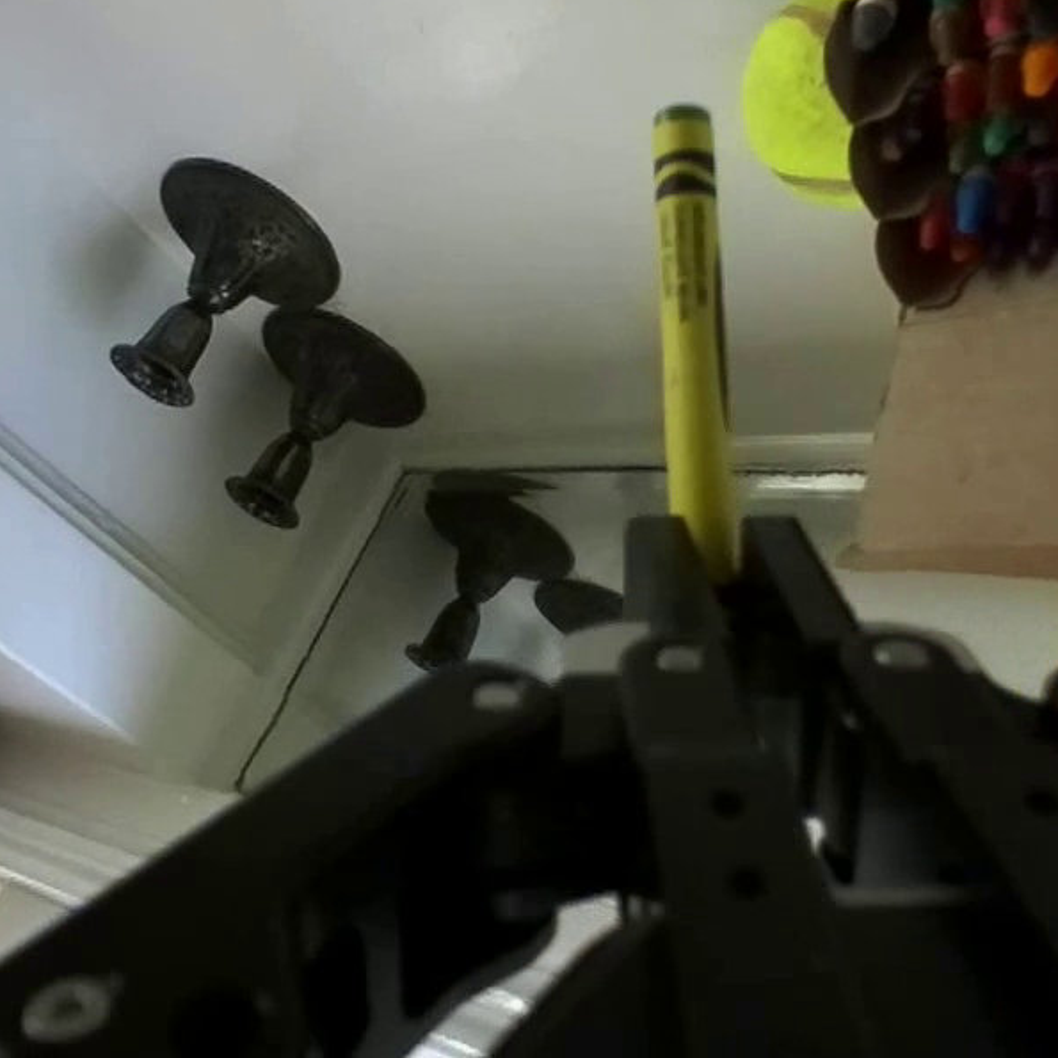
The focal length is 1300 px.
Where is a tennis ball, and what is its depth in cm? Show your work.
Location: (799, 98)
Edge pixels: (785, 5), (805, 198)
Span in the image = √((805 − 785)² + (198 − 5)²) = 194 px
True span ≈ 5.1 cm
Distance from the camera = focal length × true span / span in the image = 1300 × 5.1 / 194 = 34.2 cm
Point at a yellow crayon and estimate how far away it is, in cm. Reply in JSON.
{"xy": [694, 331], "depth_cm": 17.3}
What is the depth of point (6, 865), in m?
0.611
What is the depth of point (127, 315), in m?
0.625
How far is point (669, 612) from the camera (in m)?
0.142
